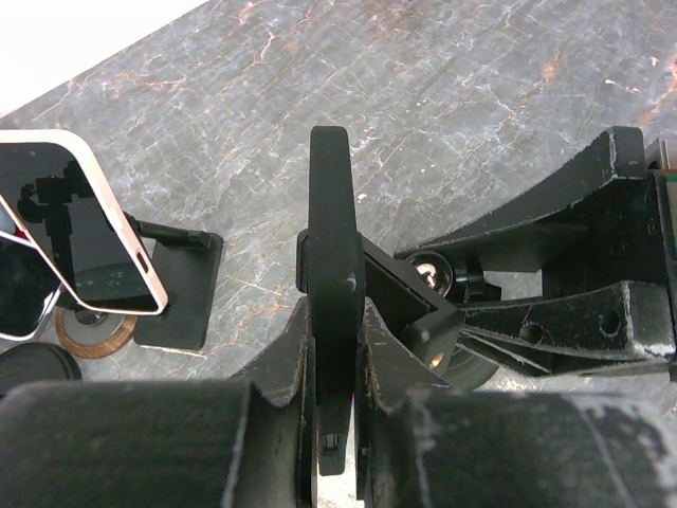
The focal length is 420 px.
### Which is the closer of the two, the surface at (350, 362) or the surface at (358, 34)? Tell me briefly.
The surface at (350, 362) is in front.

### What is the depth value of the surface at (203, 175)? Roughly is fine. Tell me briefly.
Depth: 443 mm.

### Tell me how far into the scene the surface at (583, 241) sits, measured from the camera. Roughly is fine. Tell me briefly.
172 mm from the camera.

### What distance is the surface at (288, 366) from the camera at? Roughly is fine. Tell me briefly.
Roughly 86 mm.

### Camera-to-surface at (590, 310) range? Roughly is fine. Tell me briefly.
130 mm.

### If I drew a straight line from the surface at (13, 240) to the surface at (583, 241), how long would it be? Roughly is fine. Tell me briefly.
My estimate is 388 mm.

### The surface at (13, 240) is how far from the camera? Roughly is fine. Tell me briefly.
Roughly 320 mm from the viewpoint.

